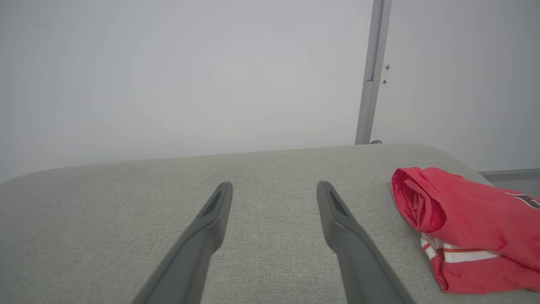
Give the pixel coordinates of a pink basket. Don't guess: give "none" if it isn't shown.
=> none
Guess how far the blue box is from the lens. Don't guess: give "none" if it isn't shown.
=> none
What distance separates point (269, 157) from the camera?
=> It's 41.5 centimetres away.
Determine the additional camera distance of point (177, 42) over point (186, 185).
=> Roughly 13.6 centimetres farther from the camera.
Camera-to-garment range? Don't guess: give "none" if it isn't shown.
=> 19.4 centimetres.
